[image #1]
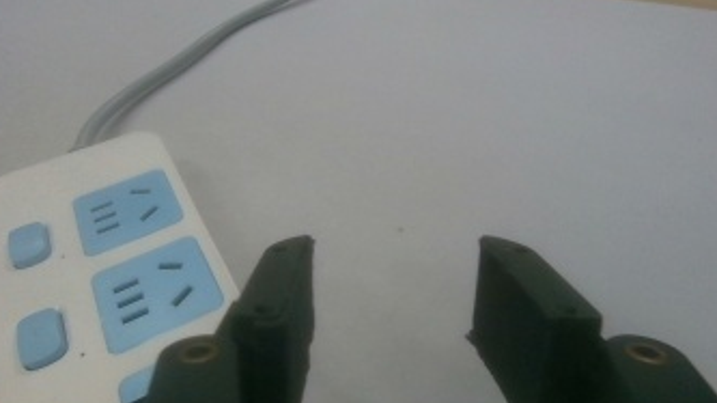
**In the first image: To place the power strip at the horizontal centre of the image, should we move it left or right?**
right

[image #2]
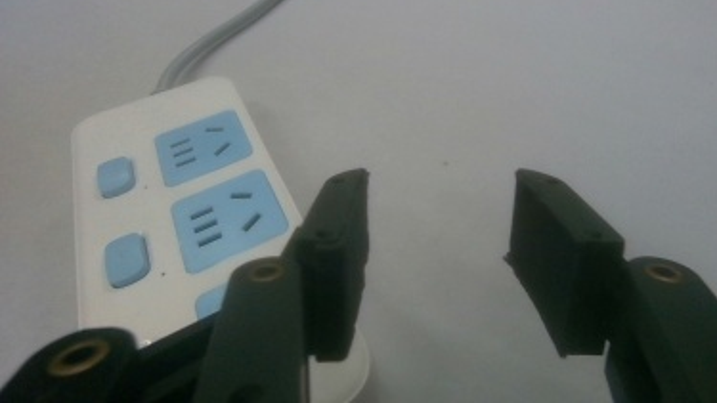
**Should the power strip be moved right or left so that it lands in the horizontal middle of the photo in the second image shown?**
right

